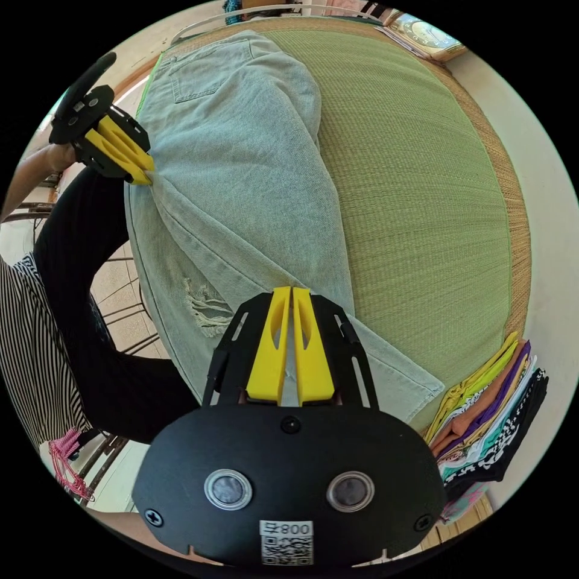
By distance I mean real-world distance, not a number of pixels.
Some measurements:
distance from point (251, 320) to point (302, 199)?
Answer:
12.6cm
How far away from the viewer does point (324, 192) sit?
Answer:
14.5cm
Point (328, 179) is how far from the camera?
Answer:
14.1cm
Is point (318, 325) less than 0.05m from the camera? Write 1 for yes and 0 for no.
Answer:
0
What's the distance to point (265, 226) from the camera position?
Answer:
16.2cm
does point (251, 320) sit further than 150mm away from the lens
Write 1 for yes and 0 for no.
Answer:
0
